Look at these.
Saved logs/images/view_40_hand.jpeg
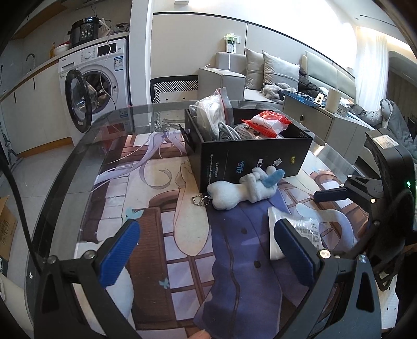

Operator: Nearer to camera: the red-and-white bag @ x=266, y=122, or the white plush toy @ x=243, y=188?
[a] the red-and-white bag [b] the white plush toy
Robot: [b]
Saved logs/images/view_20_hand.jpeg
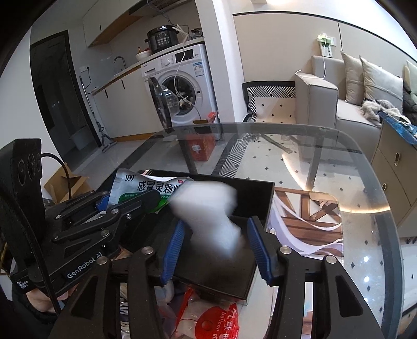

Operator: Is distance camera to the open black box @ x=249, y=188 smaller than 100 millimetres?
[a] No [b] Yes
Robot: [a]
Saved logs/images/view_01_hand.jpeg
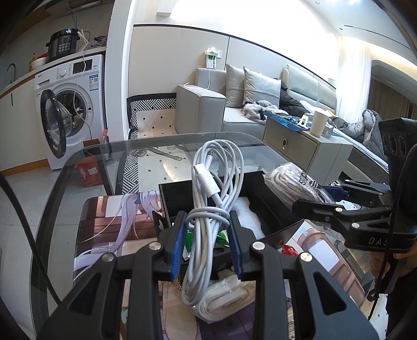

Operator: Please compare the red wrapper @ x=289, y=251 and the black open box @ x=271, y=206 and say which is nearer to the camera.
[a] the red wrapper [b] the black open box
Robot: [a]
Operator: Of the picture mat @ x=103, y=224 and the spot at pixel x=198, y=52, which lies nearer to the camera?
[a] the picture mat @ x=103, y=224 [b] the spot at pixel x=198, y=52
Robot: [a]
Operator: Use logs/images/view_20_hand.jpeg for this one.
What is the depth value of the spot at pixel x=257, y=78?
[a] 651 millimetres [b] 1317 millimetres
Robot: [b]
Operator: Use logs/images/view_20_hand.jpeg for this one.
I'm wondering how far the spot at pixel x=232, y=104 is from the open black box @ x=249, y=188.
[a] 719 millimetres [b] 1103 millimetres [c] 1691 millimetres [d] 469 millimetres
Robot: [b]
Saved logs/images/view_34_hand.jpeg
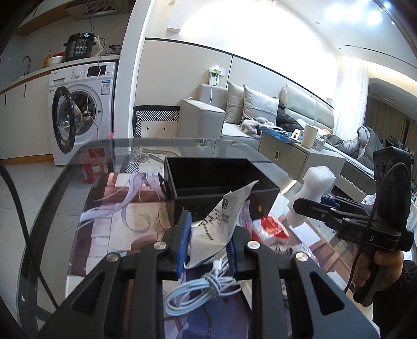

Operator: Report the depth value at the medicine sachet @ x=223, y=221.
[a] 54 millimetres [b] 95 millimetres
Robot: [b]
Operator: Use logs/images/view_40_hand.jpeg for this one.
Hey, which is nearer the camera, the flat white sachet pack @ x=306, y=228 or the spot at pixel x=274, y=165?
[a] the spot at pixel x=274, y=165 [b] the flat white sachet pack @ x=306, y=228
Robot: [b]
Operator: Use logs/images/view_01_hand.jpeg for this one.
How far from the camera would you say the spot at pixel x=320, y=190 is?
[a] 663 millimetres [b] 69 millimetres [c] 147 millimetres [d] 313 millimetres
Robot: [c]
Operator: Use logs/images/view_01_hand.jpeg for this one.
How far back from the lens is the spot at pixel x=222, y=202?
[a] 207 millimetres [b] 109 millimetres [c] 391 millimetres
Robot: [b]
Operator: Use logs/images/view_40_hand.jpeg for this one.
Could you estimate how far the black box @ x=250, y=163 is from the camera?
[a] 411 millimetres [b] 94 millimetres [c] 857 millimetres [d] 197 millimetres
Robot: [d]
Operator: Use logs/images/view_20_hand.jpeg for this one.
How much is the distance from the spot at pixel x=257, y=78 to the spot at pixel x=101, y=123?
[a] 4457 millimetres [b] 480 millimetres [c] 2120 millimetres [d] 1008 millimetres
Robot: [c]
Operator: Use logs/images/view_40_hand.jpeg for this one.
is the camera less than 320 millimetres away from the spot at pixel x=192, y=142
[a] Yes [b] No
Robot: [a]
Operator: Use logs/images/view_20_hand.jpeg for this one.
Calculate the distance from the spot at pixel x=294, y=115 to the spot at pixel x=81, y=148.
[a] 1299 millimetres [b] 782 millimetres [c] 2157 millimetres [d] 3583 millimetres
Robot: [d]
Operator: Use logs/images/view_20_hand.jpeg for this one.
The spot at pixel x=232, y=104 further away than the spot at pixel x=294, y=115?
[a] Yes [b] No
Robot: [b]
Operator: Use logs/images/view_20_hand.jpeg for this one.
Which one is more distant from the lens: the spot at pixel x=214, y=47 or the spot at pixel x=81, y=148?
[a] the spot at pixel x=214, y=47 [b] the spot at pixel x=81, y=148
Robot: [b]
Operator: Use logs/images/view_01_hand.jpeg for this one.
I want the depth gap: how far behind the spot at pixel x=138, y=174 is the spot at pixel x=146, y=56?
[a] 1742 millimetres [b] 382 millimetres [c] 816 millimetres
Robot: [c]
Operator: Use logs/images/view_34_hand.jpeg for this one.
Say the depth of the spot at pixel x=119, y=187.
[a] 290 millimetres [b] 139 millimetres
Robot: [a]
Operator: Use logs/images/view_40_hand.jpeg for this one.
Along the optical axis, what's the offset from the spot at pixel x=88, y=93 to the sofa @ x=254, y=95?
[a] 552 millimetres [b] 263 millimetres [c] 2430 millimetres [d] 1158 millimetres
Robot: [a]
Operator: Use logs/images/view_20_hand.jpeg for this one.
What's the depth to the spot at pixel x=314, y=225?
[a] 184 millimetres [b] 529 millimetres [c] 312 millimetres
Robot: [a]
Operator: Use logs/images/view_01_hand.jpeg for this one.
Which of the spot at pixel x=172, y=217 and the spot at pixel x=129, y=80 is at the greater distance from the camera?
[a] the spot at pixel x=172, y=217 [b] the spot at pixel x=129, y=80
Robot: [b]
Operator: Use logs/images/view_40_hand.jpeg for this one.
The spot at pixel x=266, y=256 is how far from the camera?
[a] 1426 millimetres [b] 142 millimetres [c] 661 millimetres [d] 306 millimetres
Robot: [b]
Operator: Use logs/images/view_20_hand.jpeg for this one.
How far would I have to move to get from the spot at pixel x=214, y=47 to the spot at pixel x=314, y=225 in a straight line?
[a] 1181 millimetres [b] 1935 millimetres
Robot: [a]
